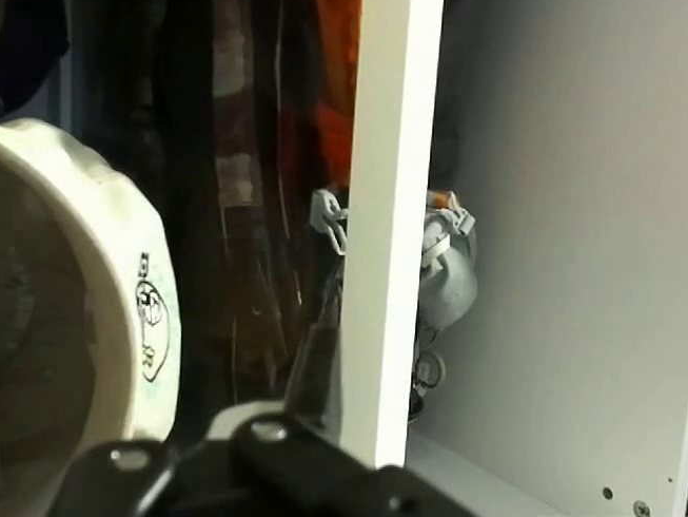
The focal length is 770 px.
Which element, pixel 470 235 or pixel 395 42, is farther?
pixel 470 235

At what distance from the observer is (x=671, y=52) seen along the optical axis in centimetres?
50.3

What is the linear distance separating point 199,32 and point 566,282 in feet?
1.054

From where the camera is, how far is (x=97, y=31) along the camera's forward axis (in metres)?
0.683

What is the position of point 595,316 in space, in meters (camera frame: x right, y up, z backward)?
(0.187, -0.043, -0.559)

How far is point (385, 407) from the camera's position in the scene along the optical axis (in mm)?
357

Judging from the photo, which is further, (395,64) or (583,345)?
(583,345)

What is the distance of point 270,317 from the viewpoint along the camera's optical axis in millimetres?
476

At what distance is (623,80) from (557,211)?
109 mm

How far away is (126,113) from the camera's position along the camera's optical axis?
63.9 centimetres

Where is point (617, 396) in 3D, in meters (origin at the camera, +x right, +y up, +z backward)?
(0.199, -0.100, -0.546)

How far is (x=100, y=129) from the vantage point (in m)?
0.687

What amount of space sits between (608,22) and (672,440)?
0.977 ft

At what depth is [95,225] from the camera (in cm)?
20.7

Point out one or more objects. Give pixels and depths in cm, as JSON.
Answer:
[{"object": "dark drawing", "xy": [153, 317], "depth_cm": 21.4}]

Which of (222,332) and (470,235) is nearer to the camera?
(222,332)

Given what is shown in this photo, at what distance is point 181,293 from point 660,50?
1.217 ft

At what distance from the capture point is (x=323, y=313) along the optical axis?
415 millimetres
